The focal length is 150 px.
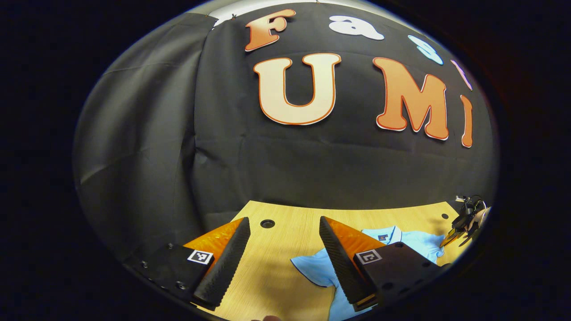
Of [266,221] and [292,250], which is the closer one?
[292,250]

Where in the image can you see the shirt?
(419, 241)

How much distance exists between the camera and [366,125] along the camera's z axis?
1.246 ft

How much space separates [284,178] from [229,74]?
1.826 feet

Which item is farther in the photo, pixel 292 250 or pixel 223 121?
pixel 223 121

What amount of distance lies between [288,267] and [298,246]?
0.10 meters

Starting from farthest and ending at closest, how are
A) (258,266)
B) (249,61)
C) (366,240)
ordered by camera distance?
(249,61) → (258,266) → (366,240)

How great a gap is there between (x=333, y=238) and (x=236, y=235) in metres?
0.09

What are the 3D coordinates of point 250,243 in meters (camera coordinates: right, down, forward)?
(-0.114, 0.301, 0.396)

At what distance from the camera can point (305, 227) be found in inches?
18.79

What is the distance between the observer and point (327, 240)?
11.3 cm

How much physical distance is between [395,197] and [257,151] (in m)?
0.59

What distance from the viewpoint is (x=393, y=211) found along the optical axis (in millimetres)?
440

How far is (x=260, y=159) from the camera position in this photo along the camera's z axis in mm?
568

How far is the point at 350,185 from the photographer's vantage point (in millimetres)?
475

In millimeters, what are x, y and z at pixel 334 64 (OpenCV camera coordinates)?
(161, -365, 333)

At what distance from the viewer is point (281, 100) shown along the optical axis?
1.487ft

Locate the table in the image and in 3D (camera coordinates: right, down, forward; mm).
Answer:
(285, 218), at (2, 249, 533)

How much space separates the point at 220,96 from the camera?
1.561 ft
